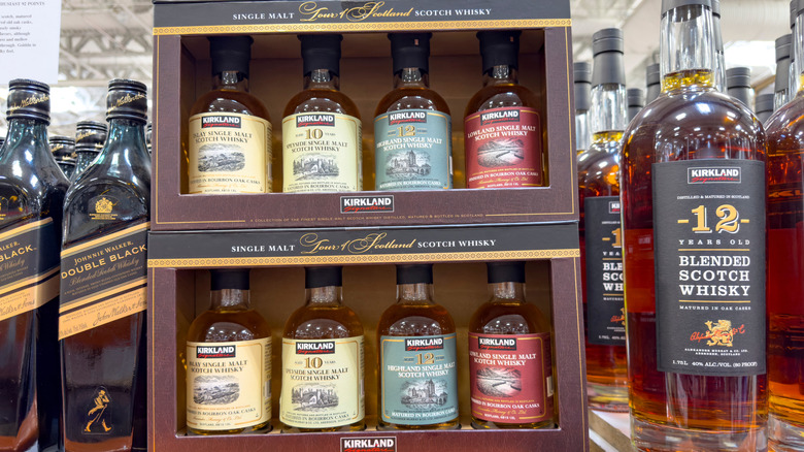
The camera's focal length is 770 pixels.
**Question:** What depth does the camera see the pale yellow whisky label at (228,384) at?
**Answer:** 59.5 cm

**Question:** i need the depth for the glass bottle at (500,351)
**Answer:** 60.1 cm

**Question:** The teal whisky label at (419,379) is how far from the camera?
**Answer:** 59.9 cm

**Question:** Give the depth of point (227,230) relative to the camera.
**Answer:** 59.3 cm

**Question:** Along the viewing direction, how far away is point (665,278)?
**Answer:** 54.7 cm

**Question:** Find the real distance, not the image one, between the amber whisky bottle at (323,360) and the teal whisky label at (419,379).
**Answer:** 7.6 cm

**Question:** Tell me how far into the scene the amber whisky bottle at (323,360) sits, measured from the camera.
**Answer:** 59.6 cm

**Question:** What's the distance between the pale yellow whisky label at (228,384) and point (796,235)?
**Answer:** 43.3 cm

